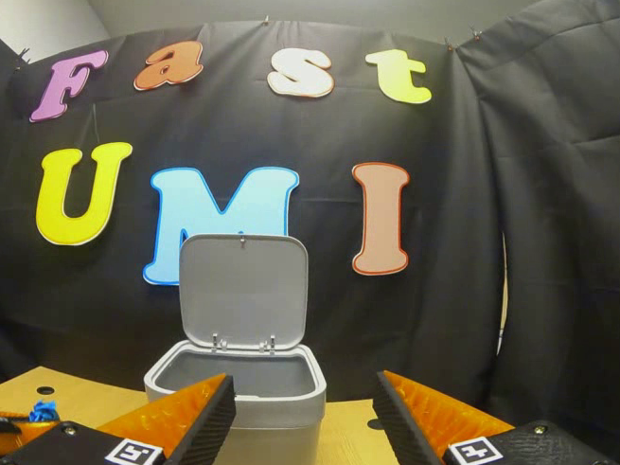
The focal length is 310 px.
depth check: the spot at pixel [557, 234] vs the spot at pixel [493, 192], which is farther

The spot at pixel [493, 192].

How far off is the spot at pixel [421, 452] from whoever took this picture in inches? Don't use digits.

Three inches.

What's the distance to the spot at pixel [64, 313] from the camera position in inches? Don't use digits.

Twenty-three inches.

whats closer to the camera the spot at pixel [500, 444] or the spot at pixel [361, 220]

The spot at pixel [500, 444].

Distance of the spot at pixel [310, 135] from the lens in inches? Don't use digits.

Twenty-eight inches.

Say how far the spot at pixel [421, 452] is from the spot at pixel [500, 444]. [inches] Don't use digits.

One inch.

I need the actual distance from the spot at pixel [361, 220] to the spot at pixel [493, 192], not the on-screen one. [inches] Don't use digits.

Fifteen inches.

